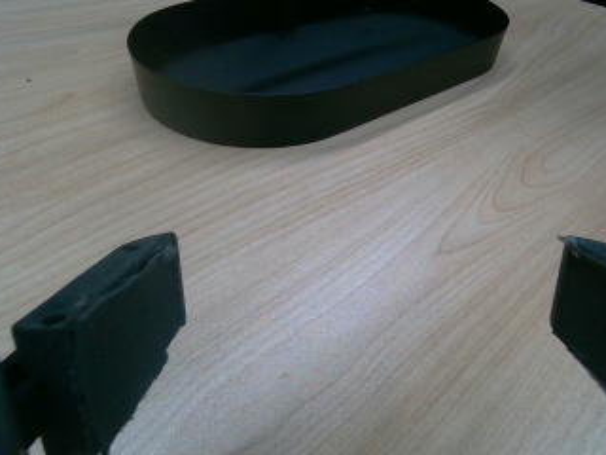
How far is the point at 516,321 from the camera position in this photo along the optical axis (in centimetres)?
15.1

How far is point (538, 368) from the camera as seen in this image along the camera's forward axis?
13.7 cm

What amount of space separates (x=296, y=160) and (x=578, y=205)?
0.15 metres

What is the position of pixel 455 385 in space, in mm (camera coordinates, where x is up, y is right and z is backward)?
(-52, 50, -132)

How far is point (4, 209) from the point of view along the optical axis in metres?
0.18

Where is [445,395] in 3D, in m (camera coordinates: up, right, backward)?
(-0.054, 0.046, -0.130)

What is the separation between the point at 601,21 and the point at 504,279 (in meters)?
0.42

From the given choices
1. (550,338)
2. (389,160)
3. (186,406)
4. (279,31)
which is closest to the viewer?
(186,406)

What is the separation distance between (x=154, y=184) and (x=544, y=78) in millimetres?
300

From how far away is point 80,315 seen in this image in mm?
60

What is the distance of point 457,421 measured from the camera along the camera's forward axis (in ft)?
0.41

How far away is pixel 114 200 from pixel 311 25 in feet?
0.83

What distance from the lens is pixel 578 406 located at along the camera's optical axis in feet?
0.42

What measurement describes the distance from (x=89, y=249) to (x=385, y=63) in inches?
9.59

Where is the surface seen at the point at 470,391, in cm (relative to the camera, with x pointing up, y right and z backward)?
(-5.4, 5.5, -13.1)

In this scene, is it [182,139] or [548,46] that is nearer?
[182,139]

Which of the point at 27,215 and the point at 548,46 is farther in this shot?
the point at 548,46

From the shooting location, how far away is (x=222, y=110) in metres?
0.21

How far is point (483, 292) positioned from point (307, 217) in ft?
0.27

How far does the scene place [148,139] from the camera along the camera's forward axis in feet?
0.75

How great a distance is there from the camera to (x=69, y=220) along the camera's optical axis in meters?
0.18

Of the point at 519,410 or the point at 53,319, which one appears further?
the point at 519,410

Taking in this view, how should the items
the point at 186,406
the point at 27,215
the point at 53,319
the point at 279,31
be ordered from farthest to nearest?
the point at 279,31
the point at 27,215
the point at 186,406
the point at 53,319
